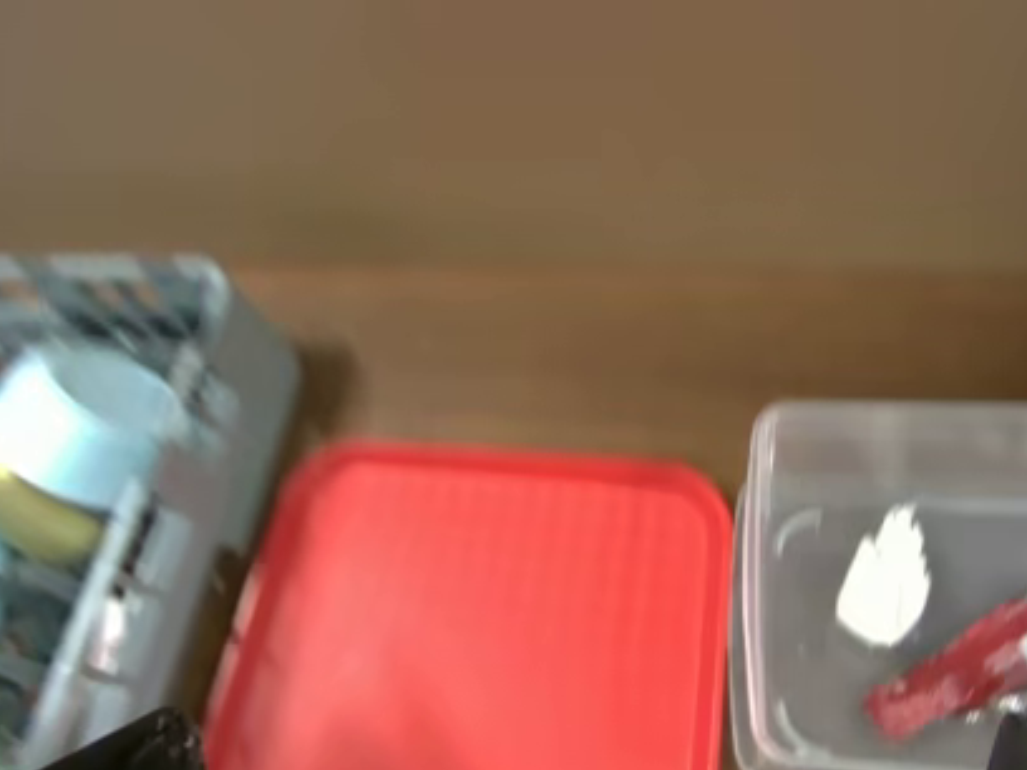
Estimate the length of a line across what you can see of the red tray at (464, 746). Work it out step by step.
True size ~ 30.0 cm
Opposite edges: (223, 670), (721, 700)
Size in the image = sqrt((721 - 223)**2 + (700 - 670)**2) = 499 px
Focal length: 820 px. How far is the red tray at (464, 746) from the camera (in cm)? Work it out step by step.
Distance from the camera = focal length * true size / size in the image = 820 * 30.0 / 499 = 49.3 cm
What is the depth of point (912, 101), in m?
0.477
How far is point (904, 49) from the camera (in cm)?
44.7
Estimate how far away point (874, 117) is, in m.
0.488
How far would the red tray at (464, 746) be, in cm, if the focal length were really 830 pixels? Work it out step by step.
Distance from the camera = focal length * true size / size in the image = 830 * 30.0 / 499 = 49.9 cm
